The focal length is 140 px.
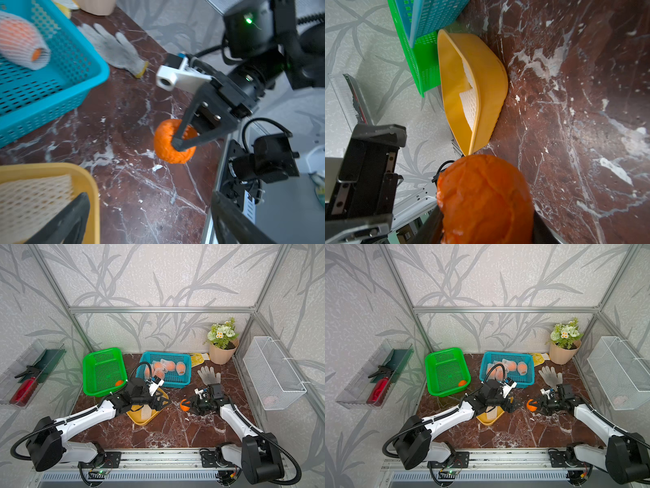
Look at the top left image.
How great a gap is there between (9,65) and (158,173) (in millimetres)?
373

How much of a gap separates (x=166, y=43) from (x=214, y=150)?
0.476 m

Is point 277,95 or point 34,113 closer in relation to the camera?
point 34,113

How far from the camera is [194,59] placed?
22.9cm

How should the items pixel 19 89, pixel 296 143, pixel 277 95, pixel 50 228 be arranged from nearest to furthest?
pixel 50 228, pixel 19 89, pixel 296 143, pixel 277 95

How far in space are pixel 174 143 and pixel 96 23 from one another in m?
0.476

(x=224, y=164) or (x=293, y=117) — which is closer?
(x=224, y=164)

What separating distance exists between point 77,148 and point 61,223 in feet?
0.695

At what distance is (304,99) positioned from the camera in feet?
1.758

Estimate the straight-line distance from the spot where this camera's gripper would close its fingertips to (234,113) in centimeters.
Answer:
14.0

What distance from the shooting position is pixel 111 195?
0.786 ft

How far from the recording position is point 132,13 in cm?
61.3

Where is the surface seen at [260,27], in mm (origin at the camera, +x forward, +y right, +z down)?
(176, 116, -106)

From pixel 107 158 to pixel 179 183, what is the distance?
17.4 centimetres

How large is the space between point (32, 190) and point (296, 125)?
0.821 meters

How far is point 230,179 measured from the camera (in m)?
0.393

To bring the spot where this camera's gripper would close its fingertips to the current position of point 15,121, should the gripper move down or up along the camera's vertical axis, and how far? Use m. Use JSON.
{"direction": "up", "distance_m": 0.051}

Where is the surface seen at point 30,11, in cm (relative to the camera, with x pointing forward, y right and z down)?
(24.7, -26.6, -20.8)

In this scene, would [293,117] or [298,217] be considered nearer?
[298,217]

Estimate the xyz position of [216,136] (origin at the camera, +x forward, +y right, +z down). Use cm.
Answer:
(16.6, 6.2, 1.6)

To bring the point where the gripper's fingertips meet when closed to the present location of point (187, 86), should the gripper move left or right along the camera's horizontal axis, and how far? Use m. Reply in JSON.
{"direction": "right", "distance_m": 0.049}

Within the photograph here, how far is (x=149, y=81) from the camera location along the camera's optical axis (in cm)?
42.8

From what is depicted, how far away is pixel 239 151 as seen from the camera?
1.552 ft

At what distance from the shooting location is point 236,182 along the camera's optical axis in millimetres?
391

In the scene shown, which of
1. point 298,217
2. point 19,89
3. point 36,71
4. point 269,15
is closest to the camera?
point 269,15

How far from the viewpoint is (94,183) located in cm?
17.9

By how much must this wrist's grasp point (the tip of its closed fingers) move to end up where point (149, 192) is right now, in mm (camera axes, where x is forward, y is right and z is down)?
(182, -19, 85)
